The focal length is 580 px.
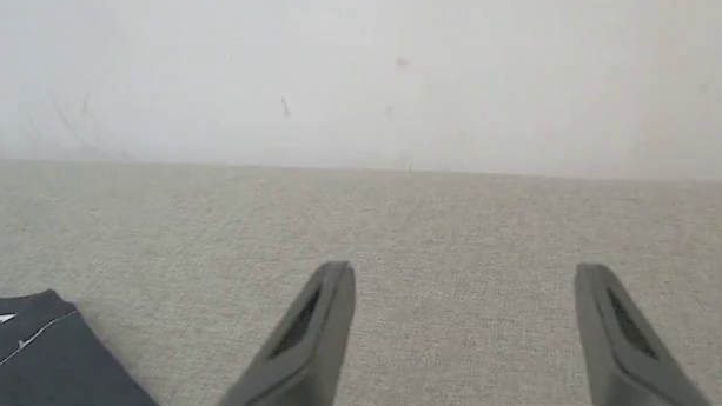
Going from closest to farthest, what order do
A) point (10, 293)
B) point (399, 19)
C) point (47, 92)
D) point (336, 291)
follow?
point (336, 291), point (10, 293), point (399, 19), point (47, 92)

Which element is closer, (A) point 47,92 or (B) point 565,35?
(B) point 565,35

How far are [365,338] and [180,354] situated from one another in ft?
0.286

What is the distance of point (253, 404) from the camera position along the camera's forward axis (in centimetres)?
8.1

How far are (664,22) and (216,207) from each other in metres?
0.373

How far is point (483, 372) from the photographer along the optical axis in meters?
0.257

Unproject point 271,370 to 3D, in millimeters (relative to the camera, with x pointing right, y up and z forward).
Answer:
(-12, -24, 86)

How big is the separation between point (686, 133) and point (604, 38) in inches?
4.65

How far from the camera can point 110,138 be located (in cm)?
70.2

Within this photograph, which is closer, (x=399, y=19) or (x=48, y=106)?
(x=399, y=19)

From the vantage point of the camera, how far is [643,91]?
47.5 centimetres

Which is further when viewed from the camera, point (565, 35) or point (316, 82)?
point (316, 82)

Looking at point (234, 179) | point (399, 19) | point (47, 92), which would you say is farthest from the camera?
point (47, 92)

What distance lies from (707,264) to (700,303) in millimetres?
37

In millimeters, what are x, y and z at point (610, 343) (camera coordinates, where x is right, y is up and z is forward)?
(37, -21, 83)

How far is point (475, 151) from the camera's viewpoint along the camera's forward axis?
563mm

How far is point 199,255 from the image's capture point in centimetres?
36.4

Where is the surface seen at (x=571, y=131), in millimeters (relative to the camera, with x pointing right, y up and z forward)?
(194, 67, 518)

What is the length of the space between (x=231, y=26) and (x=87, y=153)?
26.9cm

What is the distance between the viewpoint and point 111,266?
0.368 m

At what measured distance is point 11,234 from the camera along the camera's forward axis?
16.53 inches

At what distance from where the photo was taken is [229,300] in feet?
1.060

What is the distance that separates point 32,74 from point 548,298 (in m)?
0.619
